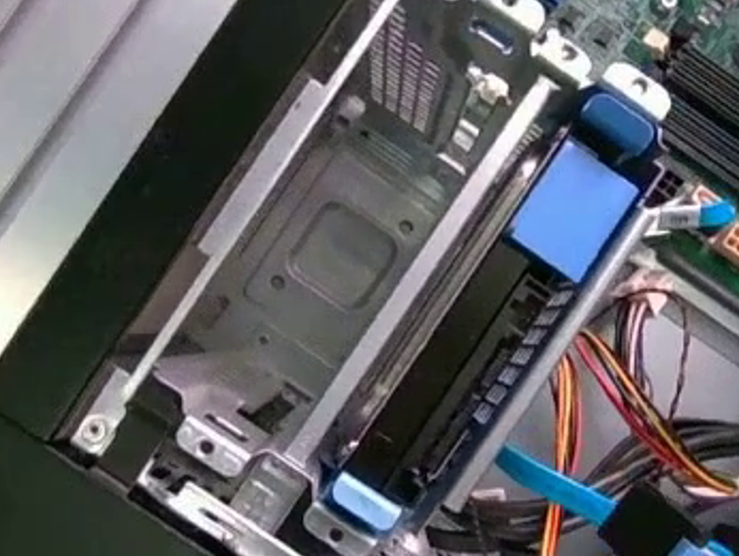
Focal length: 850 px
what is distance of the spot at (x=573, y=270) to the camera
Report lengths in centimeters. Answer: 19.8 centimeters
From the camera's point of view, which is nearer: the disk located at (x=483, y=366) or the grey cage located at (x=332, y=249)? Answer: The disk
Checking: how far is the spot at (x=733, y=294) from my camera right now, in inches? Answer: 13.5 inches
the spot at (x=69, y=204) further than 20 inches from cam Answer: No
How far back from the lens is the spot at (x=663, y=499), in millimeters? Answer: 153 millimeters
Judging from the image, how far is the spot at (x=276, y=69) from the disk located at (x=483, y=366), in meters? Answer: 0.083 meters
